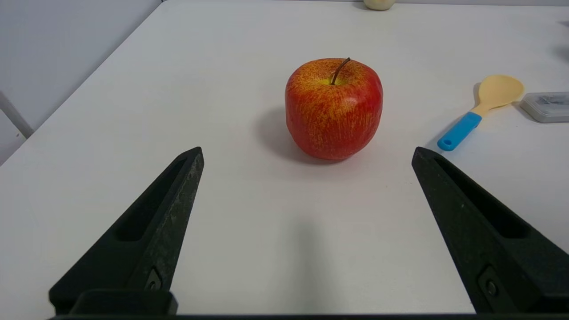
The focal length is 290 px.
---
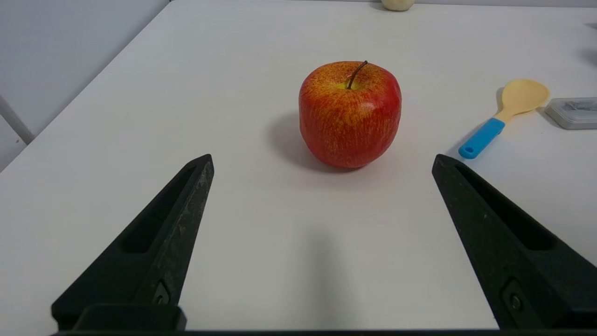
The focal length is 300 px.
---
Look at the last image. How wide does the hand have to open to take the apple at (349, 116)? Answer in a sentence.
The apple at (349, 116) measures 7.2 centimetres across.
